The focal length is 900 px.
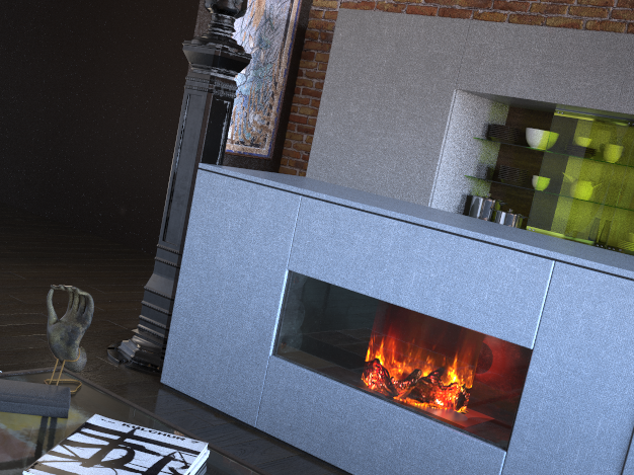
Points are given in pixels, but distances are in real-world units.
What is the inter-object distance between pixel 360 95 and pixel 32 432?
4.28 m

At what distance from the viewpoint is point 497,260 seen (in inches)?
98.8

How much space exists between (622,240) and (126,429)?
391 centimetres

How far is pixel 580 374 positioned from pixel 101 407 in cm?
127

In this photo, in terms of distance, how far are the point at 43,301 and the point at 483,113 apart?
2.86 m

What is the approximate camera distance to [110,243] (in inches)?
246

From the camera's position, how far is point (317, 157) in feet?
19.0

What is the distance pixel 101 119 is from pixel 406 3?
229cm

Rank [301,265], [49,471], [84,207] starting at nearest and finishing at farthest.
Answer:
1. [49,471]
2. [301,265]
3. [84,207]

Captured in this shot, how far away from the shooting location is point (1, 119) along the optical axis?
283 inches

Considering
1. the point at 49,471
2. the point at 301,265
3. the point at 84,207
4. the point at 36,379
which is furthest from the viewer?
the point at 84,207

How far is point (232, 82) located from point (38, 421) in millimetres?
2109

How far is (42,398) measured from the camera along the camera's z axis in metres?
1.68

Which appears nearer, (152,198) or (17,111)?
(152,198)

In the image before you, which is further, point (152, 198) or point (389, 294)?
point (152, 198)

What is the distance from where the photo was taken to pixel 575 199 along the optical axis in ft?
16.8

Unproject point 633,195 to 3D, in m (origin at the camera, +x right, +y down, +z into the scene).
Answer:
(1.70, -0.22, 4.92)

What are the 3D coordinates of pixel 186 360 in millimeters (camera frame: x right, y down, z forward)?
(-472, 445, 3224)

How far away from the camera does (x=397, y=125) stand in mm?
5434

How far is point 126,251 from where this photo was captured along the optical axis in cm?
604

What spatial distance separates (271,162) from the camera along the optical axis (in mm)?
6800

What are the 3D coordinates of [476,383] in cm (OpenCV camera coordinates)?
(45, 42, 255)

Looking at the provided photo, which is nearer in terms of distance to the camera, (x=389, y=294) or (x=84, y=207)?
(x=389, y=294)
